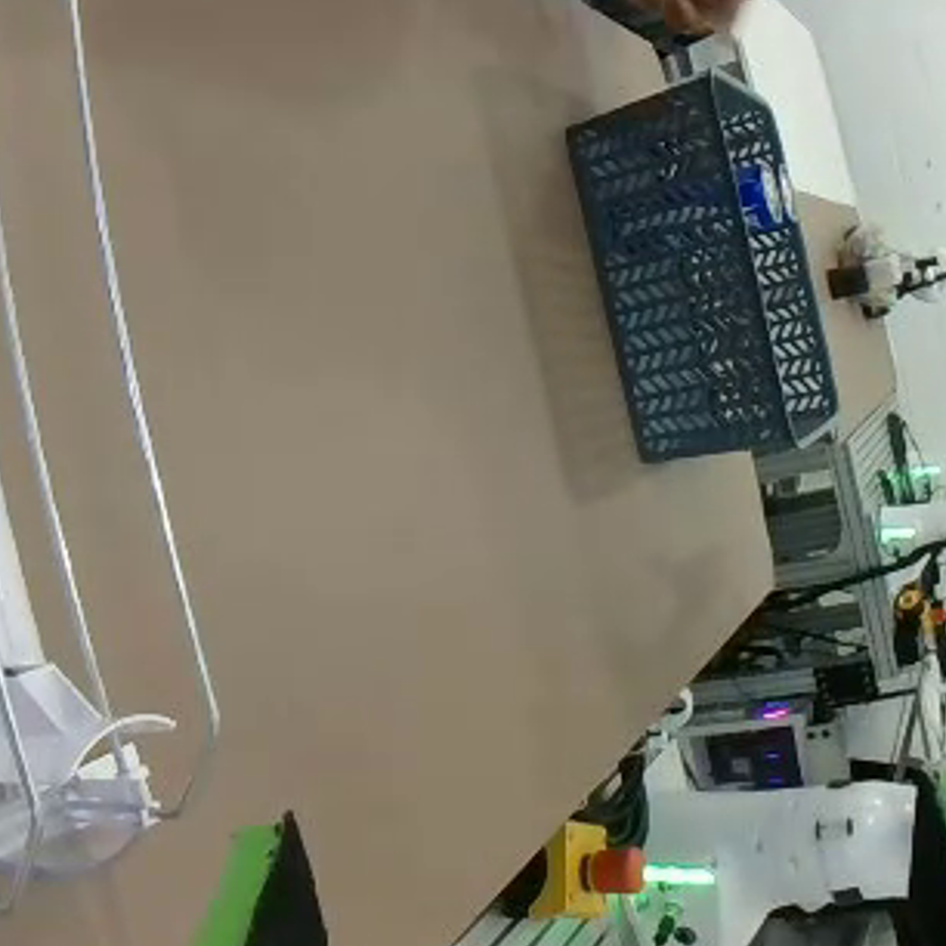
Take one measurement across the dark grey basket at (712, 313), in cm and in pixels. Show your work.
True size ≈ 27.0 cm
Opposite edges: (662, 93), (744, 449)
Apparent size = √((744 − 662)² + (449 − 93)²) = 365 px
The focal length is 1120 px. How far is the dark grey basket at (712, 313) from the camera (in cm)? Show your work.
Depth = focal length × true size ÷ apparent size = 1120 × 27.0 ÷ 365 = 82.8 cm
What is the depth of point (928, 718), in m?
2.631
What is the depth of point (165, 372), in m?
0.423
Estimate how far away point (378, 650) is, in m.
0.521
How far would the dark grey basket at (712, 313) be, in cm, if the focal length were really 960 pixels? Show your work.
Depth = focal length × true size ÷ apparent size = 960 × 27.0 ÷ 365 = 71.0 cm
